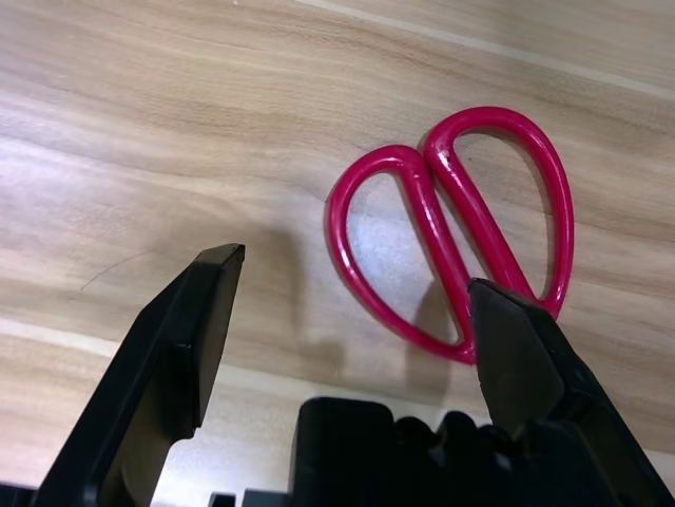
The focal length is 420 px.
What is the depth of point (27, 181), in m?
0.142
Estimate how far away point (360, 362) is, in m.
0.145
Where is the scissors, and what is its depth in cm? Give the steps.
Position in the image: (402, 161)
Endpoints: (357, 294), (565, 177)
Span in the image = sqrt((565 - 357)^2 + (294 - 177)^2) = 239 px
Physical span: about 8.5 cm
Distance = focal length * physical span / span in the image = 420 * 8.5 / 239 = 14.9 cm
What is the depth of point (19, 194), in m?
0.142
